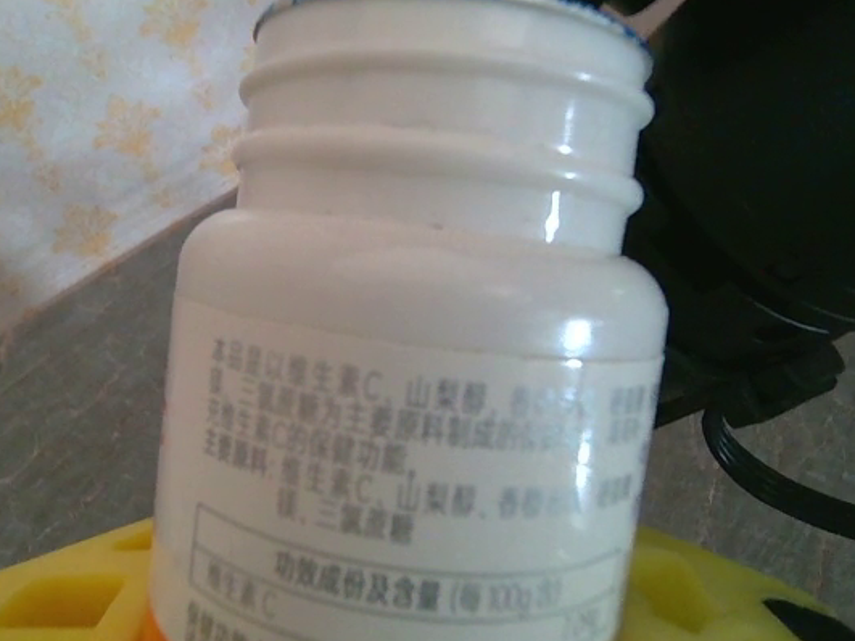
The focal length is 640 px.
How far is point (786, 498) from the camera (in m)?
0.115
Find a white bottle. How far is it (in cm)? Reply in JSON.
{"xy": [413, 311], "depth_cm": 4.8}
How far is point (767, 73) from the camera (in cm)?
7.5
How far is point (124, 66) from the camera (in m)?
0.490
